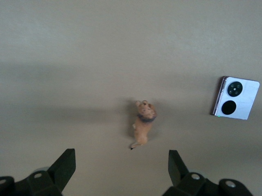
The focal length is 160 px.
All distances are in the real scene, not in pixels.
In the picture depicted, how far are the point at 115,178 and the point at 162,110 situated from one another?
0.20m

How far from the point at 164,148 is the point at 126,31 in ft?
0.86

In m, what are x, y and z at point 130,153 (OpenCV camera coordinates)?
(-0.004, 0.124, 0.362)

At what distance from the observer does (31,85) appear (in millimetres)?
313

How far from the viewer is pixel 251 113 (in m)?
0.35

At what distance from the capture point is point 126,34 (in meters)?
0.29

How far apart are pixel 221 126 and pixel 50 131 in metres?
0.38

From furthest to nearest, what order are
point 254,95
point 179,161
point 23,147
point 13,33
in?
point 23,147 > point 254,95 > point 13,33 > point 179,161

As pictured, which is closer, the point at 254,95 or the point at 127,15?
the point at 127,15

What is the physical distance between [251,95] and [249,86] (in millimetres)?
18

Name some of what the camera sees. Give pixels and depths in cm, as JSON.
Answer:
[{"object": "tiny lion statue", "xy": [144, 124], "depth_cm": 28.3}]

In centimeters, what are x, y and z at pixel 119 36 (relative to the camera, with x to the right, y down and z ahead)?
(-2.4, -11.9, 29.5)

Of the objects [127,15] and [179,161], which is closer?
[179,161]

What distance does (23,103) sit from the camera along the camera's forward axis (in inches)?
12.66

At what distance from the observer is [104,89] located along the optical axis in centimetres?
32.1

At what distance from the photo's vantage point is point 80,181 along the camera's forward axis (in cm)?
37.7

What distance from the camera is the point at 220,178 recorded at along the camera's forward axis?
39.1 centimetres

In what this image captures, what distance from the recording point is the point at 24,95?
1.041 ft
